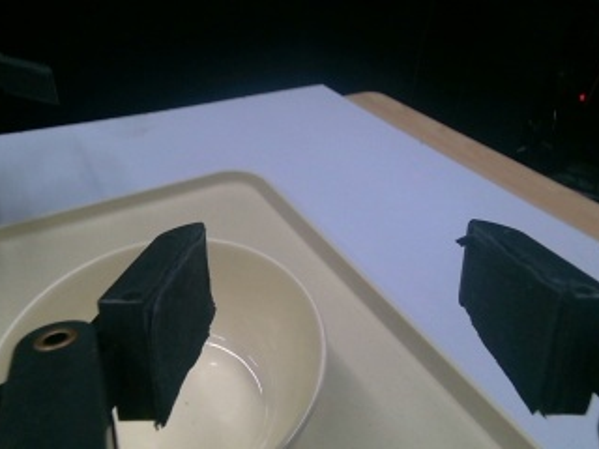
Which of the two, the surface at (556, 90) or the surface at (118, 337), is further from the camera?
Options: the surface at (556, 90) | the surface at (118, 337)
the surface at (556, 90)

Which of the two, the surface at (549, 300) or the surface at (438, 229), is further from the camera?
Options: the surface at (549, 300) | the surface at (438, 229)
the surface at (438, 229)

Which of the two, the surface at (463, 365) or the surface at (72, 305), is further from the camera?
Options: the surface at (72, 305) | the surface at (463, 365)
the surface at (463, 365)

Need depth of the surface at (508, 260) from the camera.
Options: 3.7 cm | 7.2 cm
7.2 cm

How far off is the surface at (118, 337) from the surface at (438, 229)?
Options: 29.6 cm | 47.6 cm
29.6 cm

